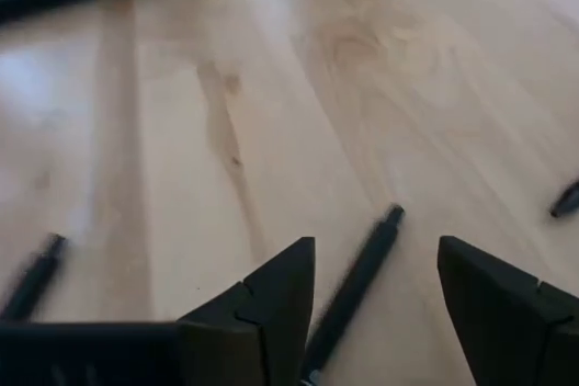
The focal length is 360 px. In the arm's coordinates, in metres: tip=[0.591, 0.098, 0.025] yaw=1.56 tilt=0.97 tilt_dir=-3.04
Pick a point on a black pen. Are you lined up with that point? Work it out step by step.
Black pen: pixel (351, 281)
Spot straight below the gripper: (381, 277)
Gap right in the image ~ -0.011 m
Gap up in the image ~ -0.001 m
Image right, in the arm's axes = (cos(yaw), sin(yaw)) = (cos(1.56), sin(1.56)) = (0.011, 1.000)
Image up, in the arm's axes = (-sin(yaw), cos(yaw)) = (-1.000, 0.011)
Move = gap right * image right + gap up * image up = -0.011 * (0.011, 1.000) + (-0.001) * (-1.000, 0.011) = (0.001, -0.011) m
Goal = tip + move = (0.591, 0.098) + (0.001, -0.011) = (0.592, 0.087) m
Length of the move = sqrt(0.001**2 + (-0.011)**2) = 0.011 m
Lined up (within 0.02 m)? 0.011 < 0.02, so yes
